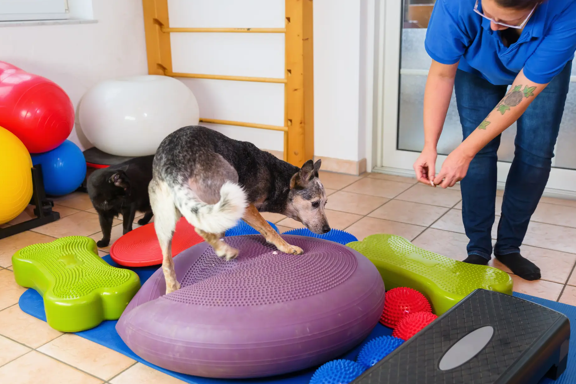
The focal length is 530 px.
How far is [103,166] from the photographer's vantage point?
3.52 m

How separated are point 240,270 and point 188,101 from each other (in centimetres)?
221

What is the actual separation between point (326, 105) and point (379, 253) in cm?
191

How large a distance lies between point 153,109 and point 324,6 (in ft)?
4.48

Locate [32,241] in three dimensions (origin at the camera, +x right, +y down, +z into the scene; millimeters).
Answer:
(-1336, 258, 2775)

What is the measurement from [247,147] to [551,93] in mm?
1186

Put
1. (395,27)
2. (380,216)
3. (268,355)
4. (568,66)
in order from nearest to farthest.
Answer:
(268,355) → (568,66) → (380,216) → (395,27)

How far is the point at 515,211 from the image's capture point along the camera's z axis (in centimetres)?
227

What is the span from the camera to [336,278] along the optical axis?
1715 millimetres

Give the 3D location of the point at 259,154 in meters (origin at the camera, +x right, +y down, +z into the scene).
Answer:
(-0.12, -0.15, 2.15)

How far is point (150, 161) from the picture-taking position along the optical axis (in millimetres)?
2812

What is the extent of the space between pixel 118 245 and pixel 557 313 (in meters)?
1.83

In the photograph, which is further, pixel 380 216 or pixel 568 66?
pixel 380 216

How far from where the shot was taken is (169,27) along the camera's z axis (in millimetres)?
4323

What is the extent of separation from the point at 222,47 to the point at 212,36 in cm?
13

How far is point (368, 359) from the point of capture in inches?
63.2

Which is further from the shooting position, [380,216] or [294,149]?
[294,149]

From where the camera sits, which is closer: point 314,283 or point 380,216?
point 314,283

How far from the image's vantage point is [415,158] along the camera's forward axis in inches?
149

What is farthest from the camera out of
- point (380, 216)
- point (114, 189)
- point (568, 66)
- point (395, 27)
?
point (395, 27)

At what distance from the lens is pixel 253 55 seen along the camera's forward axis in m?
4.03

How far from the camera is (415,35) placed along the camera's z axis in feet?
11.8

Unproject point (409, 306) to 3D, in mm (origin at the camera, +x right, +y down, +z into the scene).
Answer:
(432, 405, 1861)
